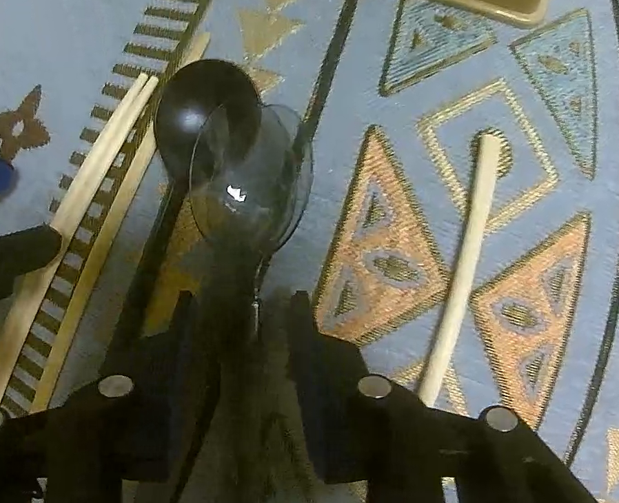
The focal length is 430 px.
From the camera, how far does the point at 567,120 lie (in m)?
0.139

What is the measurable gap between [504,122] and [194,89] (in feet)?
0.369

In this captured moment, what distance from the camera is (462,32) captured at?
14.7 cm

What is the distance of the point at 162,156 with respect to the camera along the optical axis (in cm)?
13.9

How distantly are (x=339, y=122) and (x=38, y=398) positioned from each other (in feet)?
0.509

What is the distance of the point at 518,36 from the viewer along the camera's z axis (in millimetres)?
146

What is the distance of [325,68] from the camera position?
148 mm

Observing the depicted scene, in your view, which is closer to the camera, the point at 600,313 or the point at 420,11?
the point at 600,313

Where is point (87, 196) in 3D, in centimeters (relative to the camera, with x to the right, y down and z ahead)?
(-8.3, -2.0, 14.4)

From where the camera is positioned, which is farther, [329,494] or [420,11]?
[420,11]

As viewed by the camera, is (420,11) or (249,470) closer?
(249,470)

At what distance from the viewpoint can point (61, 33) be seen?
16.2cm

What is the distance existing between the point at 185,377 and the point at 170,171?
8.3cm

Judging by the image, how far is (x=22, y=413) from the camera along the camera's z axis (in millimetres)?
133

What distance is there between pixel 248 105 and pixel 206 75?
19 millimetres

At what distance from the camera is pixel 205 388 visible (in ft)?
0.438

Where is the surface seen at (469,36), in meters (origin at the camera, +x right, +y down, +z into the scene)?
(0.068, -0.083, 0.147)

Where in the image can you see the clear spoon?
(254,191)
